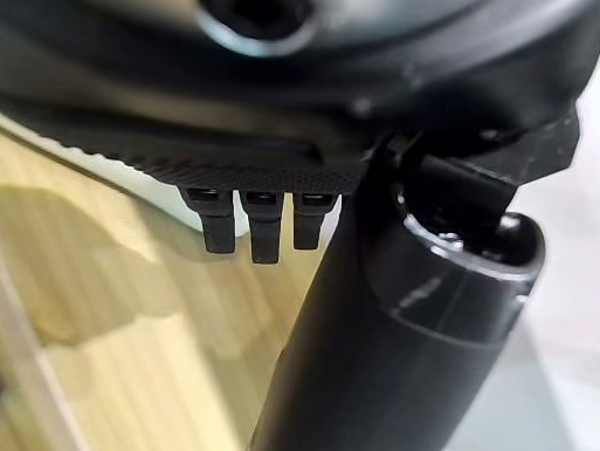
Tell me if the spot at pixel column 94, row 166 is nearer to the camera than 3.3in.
Nope.
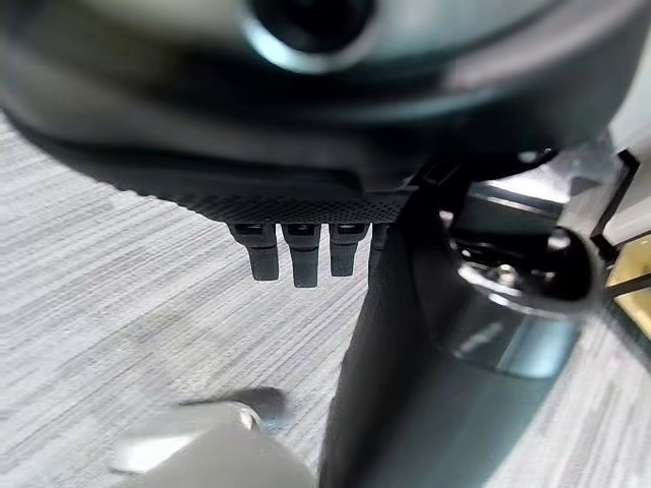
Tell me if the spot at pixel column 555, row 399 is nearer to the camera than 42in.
Yep.
